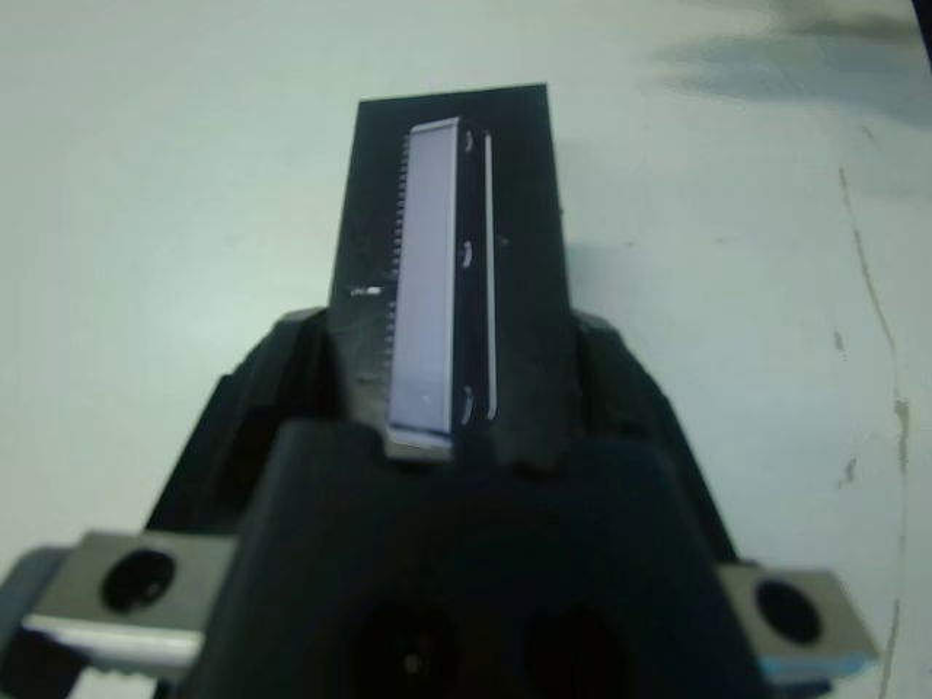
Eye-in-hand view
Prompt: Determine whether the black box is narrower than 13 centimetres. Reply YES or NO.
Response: YES

